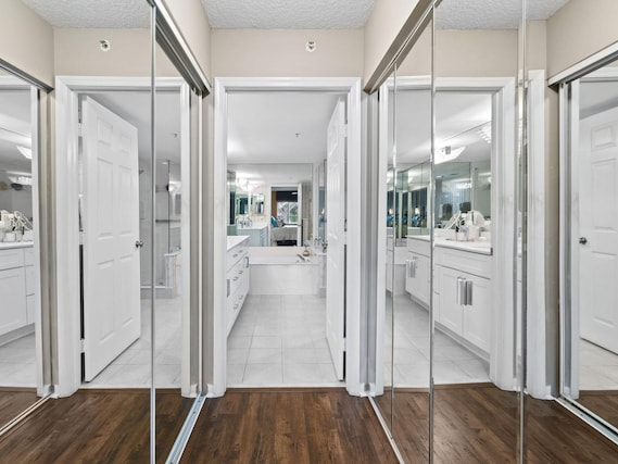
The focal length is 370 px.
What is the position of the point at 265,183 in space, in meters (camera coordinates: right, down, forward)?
(-1.08, -1.21, 9.09)

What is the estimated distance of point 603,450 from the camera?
58 centimetres

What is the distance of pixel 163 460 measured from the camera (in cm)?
167

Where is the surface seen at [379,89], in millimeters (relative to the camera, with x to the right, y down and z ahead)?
(441, -894, 2342)

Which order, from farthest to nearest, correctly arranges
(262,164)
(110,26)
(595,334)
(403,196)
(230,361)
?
(262,164) → (230,361) → (403,196) → (110,26) → (595,334)

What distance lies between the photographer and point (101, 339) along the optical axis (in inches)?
39.9

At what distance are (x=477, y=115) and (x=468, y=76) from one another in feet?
0.52

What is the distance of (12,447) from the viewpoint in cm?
62

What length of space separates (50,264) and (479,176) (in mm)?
1045

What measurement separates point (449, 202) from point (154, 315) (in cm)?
122

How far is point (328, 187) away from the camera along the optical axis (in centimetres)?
346

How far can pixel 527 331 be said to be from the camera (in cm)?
82

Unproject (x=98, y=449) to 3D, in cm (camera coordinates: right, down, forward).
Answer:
(-58, 59, 99)

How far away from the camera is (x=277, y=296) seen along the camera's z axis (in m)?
5.45

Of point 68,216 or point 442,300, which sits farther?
point 442,300

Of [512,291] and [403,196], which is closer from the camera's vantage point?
[512,291]

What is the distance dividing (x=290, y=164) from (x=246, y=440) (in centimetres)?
621

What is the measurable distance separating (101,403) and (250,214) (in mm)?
7862

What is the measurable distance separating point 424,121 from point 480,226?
2.38 ft

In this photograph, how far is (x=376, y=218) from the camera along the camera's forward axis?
240cm

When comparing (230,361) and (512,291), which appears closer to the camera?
(512,291)

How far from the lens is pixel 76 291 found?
85 cm

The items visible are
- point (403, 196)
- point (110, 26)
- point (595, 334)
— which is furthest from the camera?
point (403, 196)
